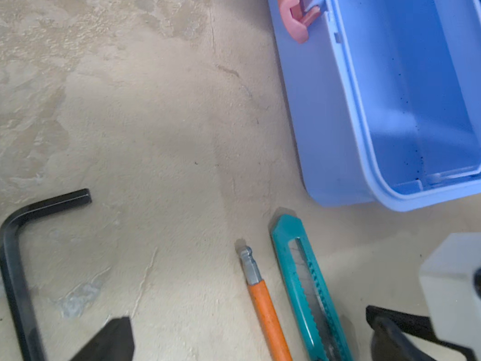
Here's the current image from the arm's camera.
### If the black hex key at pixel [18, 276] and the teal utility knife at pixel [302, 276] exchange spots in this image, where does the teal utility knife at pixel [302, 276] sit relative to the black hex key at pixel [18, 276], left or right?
left

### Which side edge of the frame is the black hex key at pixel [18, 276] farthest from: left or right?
right

